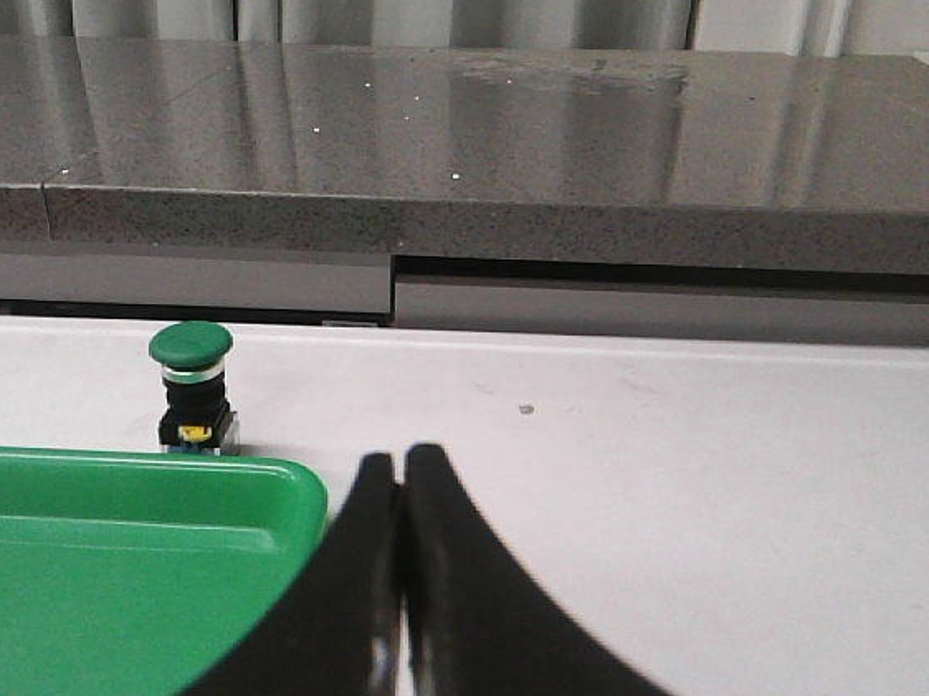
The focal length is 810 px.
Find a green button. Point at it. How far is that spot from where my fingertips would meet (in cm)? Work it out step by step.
Where the fingertips would meet: pixel (416, 511), depth ≈ 11.7 cm
Green button: pixel (189, 344), depth ≈ 38.2 cm
Forward = object depth - fingertip depth = 38.2 - 11.7 = 26.5 cm
Right of the fingertips ≈ -10.0 cm
Down from the fingertips ≈ -0.5 cm
Straight-line distance = √(forward² + right² + down²) = √(26.5² + (-10.0)² + (-0.5)²) = 28.3 cm
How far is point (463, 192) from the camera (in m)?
0.523
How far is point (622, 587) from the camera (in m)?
0.350
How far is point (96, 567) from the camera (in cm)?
35.5
